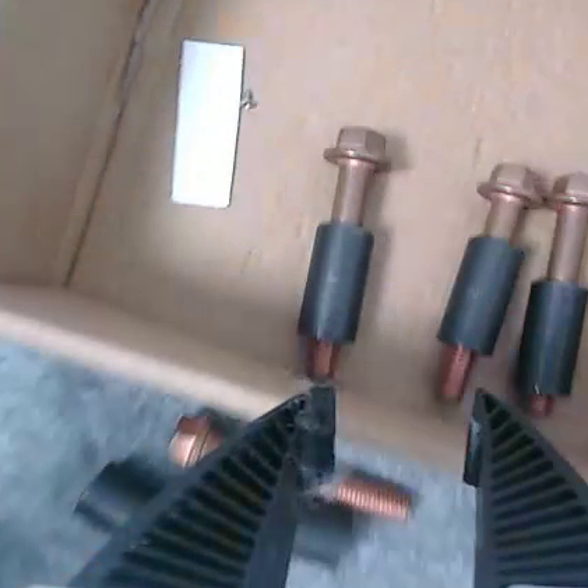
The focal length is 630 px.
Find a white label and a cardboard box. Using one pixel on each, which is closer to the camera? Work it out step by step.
White label: pixel (207, 123), depth ≈ 19.6 cm
Cardboard box: pixel (13, 312), depth ≈ 13.1 cm
Comparison: 13.1 < 19.6
Answer: cardboard box
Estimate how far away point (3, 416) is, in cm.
19.1
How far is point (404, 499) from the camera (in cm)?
19.8
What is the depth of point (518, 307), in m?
0.21
